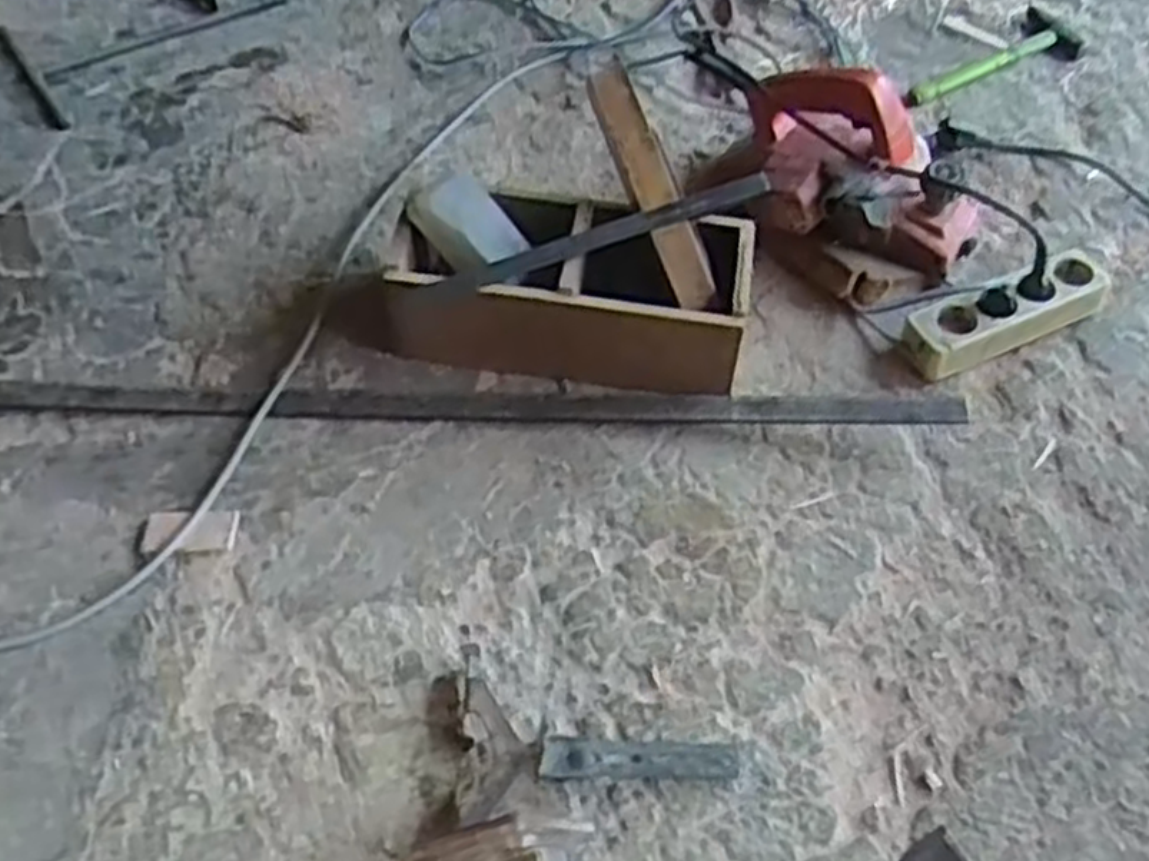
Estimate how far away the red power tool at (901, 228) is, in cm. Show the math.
Edge pixels: (783, 73), (928, 287)
True size parallel to the image plane ≈ 24.5 cm
Size in pixels = √((928 - 783)² + (287 - 73)²) = 258 px
Focal length ≈ 1100 px
Distance from the camera = focal length · true size / size in pixels = 1100 · 24.5 / 258 = 104.5 cm
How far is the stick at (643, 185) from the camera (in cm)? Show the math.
Edge pixels: (599, 64), (703, 309)
True size parallel to the image plane ≈ 22.3 cm
Size in pixels = √((703 - 599)² + (309 - 64)²) = 266 px
Distance from the camera = focal length · true size / size in pixels = 1100 · 22.3 / 266 = 92.2 cm
